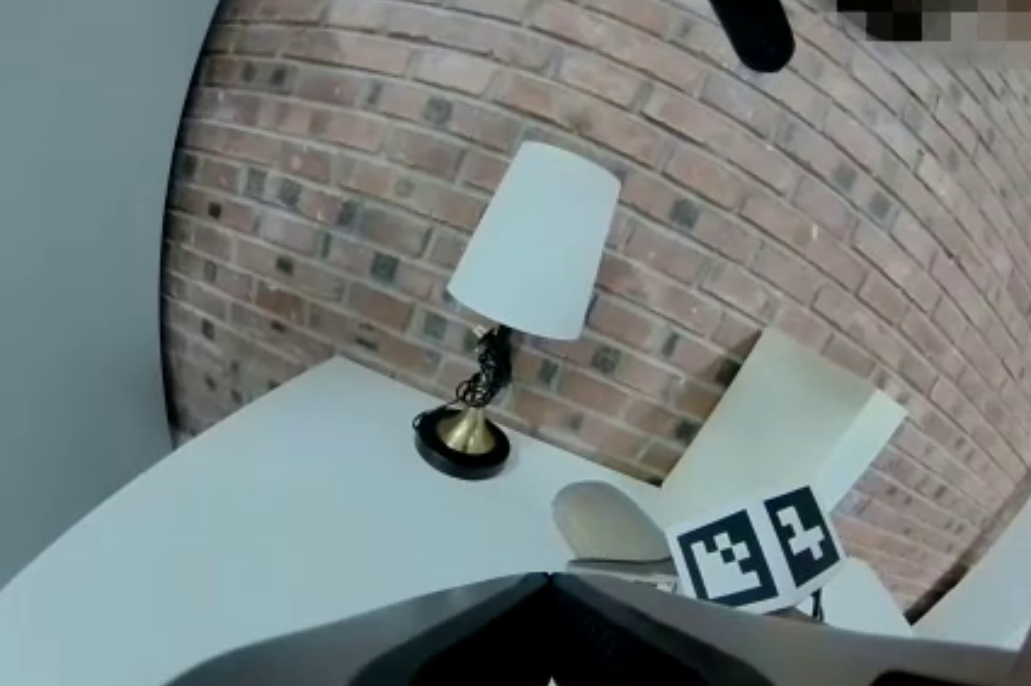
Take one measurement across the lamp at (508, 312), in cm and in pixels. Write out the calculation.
True size ≈ 12.7 cm
Edges: (449, 283), (560, 338)
Apparent size = √((560 − 449)² + (338 − 283)²) = 124 px
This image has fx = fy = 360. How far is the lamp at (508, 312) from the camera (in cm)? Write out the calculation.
Depth = focal length × true size ÷ apparent size = 360 × 12.7 ÷ 124 = 36.9 cm
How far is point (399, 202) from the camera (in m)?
0.467
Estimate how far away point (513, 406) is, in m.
0.590
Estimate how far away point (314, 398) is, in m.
0.450
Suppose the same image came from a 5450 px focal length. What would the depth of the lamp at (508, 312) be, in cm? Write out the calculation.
Depth = focal length × true size ÷ apparent size = 5450 × 12.7 ÷ 124 = 558.2 cm
